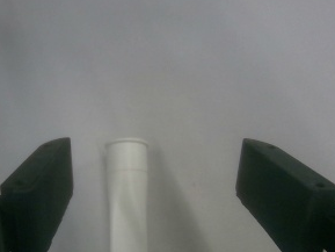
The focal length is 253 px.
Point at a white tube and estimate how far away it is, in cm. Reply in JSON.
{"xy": [129, 199], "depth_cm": 13.5}
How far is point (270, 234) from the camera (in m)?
0.081
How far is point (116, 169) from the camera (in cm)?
14.1
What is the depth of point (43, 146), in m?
0.093
